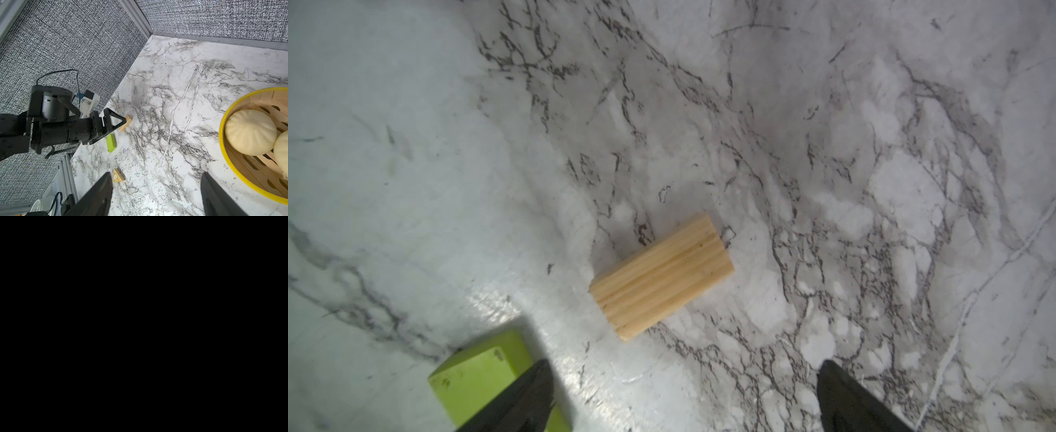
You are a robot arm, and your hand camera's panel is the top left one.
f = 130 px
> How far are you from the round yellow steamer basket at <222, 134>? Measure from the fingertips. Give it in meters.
0.183
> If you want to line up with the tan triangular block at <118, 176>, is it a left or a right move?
left
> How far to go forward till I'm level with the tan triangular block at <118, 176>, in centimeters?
20.1
